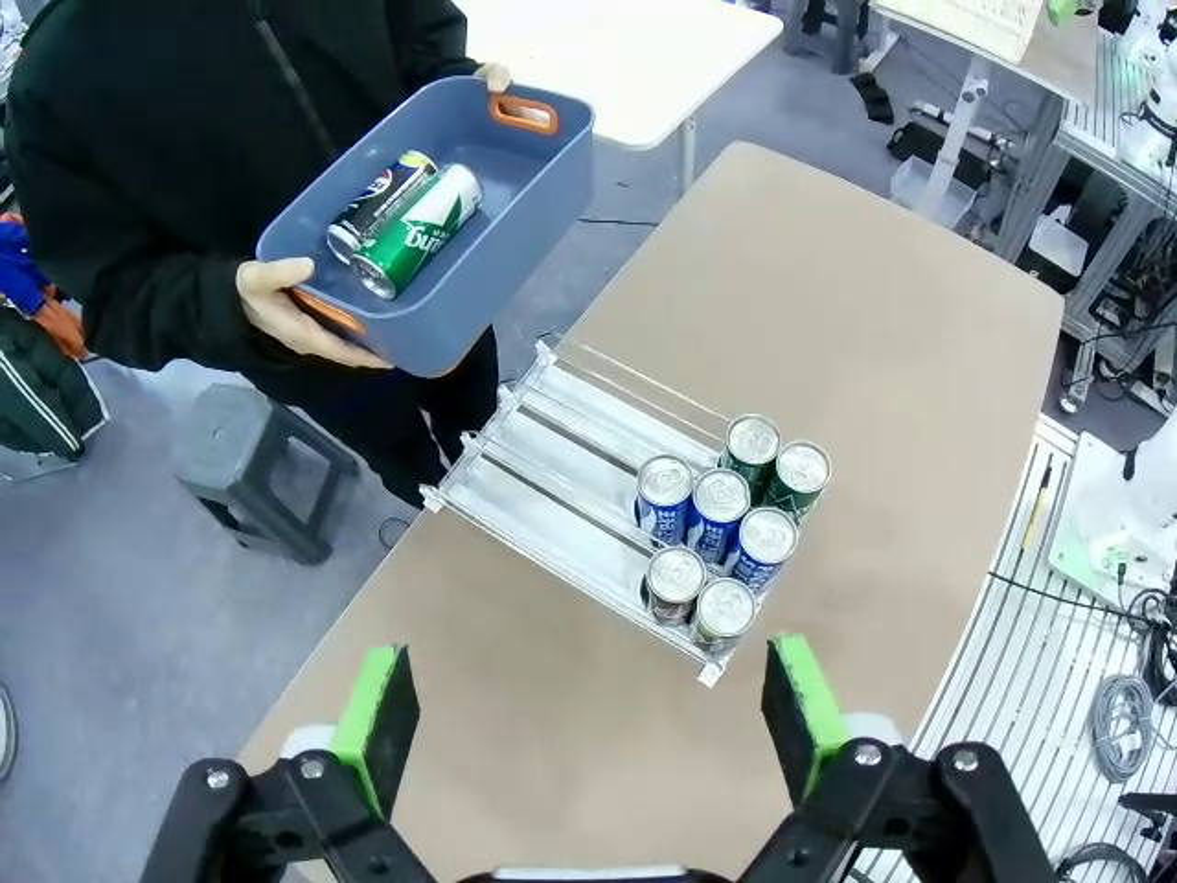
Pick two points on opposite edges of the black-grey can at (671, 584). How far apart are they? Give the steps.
Actual size ≈ 4.8 cm
Edges: (646, 575), (698, 594)
Size in pixels = √((698 − 646)² + (594 − 575)²) = 55 px
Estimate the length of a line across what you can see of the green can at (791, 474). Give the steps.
Actual size ≈ 4.9 cm
Edges: (774, 465), (821, 491)
Size in pixels = √((821 − 774)² + (491 − 465)²) = 54 px
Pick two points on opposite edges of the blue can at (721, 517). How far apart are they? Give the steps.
Actual size ≈ 4.4 cm
Edges: (691, 507), (738, 524)
Size in pixels = √((738 − 691)² + (524 − 507)²) = 50 px
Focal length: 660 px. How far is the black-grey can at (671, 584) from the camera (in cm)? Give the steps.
Depth = focal length × actual size / size in pixels = 660 × 4.8 / 55 = 57.6 cm
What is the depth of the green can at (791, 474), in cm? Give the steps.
Depth = focal length × actual size / size in pixels = 660 × 4.9 / 54 = 59.9 cm
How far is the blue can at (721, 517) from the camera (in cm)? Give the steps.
Depth = focal length × actual size / size in pixels = 660 × 4.4 / 50 = 58.1 cm
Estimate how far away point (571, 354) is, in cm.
82.5
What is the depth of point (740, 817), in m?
0.574
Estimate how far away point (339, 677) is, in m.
0.665
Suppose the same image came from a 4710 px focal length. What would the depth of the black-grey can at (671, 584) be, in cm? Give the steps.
Depth = focal length × actual size / size in pixels = 4710 × 4.8 / 55 = 411.1 cm
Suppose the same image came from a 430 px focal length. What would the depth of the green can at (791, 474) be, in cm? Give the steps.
Depth = focal length × actual size / size in pixels = 430 × 4.9 / 54 = 39.0 cm
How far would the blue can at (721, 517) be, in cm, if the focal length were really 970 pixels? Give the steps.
Depth = focal length × actual size / size in pixels = 970 × 4.4 / 50 = 85.4 cm
